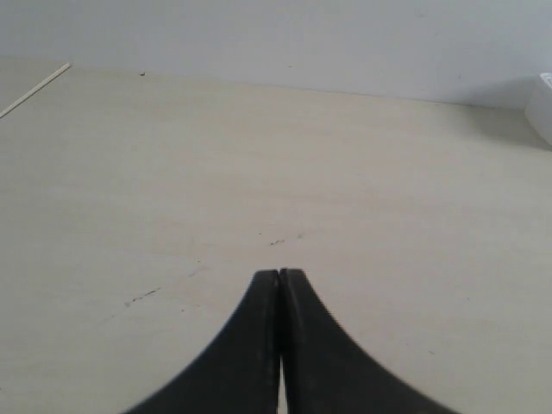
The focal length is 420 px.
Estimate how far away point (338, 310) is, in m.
0.328
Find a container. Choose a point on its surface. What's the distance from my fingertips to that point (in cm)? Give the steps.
Where the fingertips would meet: pixel (280, 301), depth ~ 12.0 cm
Container: pixel (542, 103), depth ~ 59.3 cm
Ahead = object depth - fingertip depth = 59.3 - 12.0 = 47.3 cm
Right of the fingertips ~ 36.9 cm
Down from the fingertips ~ -14.8 cm
Total distance = sqrt(ahead**2 + right**2 + down**2) = sqrt(47.3**2 + 36.9**2 + (-14.8)**2) = 61.8 cm
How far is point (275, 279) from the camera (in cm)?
10.8
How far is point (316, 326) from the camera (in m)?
0.085
